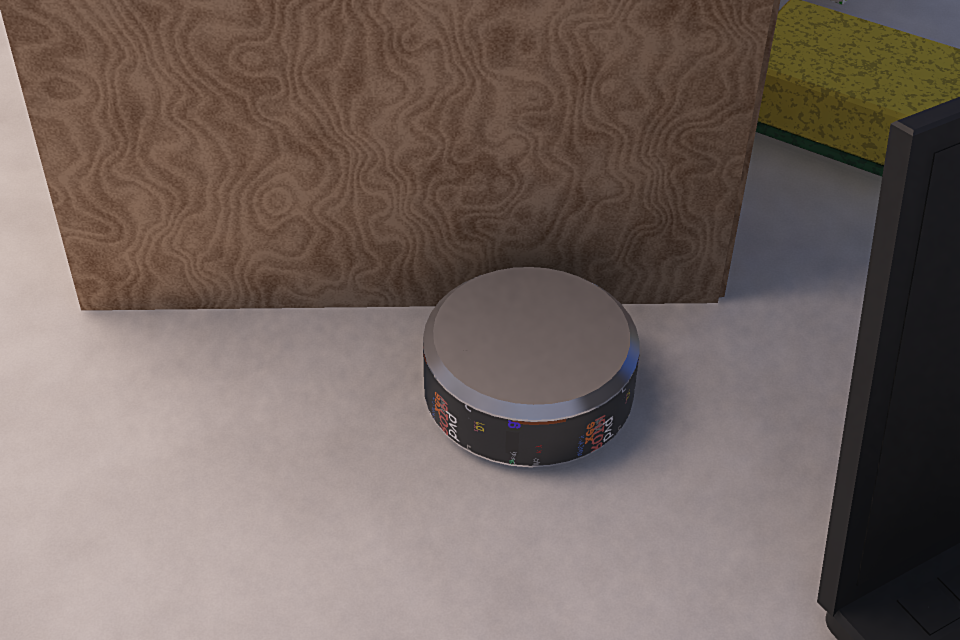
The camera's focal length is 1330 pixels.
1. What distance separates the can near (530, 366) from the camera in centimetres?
50.5
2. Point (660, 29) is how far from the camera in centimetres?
48.7
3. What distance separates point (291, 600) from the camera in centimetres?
46.9
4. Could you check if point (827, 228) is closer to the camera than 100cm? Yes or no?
yes
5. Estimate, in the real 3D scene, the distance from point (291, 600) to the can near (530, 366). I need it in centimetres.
12.4
